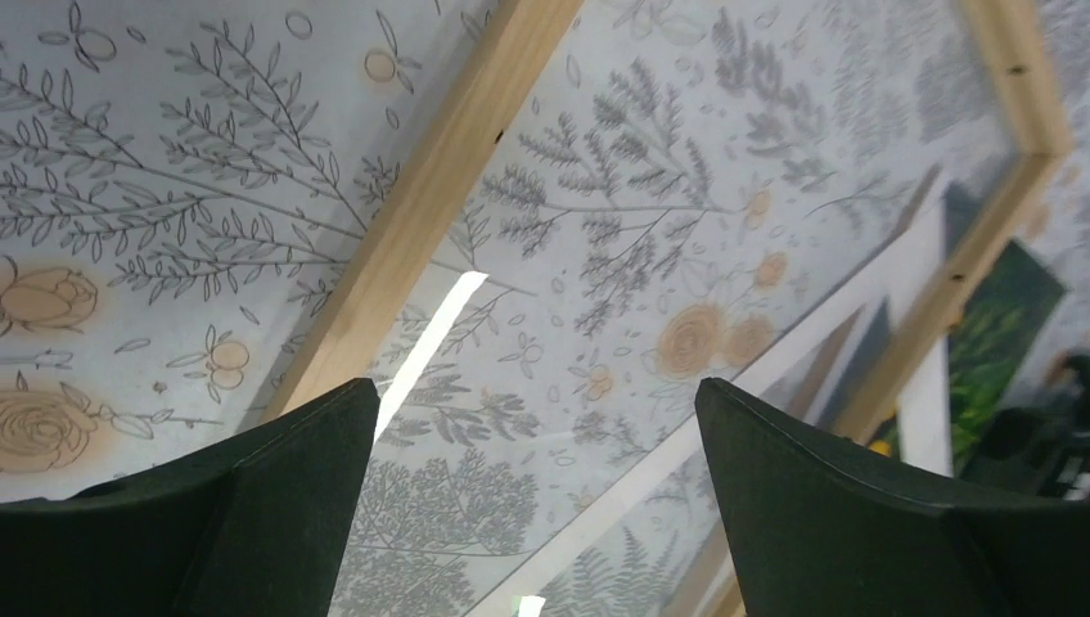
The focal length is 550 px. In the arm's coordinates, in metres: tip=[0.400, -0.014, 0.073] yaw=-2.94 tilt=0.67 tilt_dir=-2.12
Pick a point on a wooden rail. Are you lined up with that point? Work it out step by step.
Wooden rail: pixel (424, 194)
Spot straight below the gripper: (461, 307)
Error right in the image: about -0.014 m
Error up in the image: about 0.044 m
Image right, in the arm's axes = (cos(yaw), sin(yaw)) = (cos(-2.94), sin(-2.94)) = (-0.980, -0.200)
Image up, in the arm's axes = (-sin(yaw), cos(yaw)) = (0.200, -0.980)
Move = error right * image right + error up * image up = -0.014 * (-0.980, -0.200) + 0.044 * (0.200, -0.980) = (0.023, -0.040) m
Target = tip + move = (0.400, -0.014) + (0.023, -0.040) = (0.423, -0.054) m
Length of the move = sqrt(0.023^2 + (-0.040)^2) = 0.046 m
Lined up (within 0.02 m)? 0.046 >= 0.02, so no
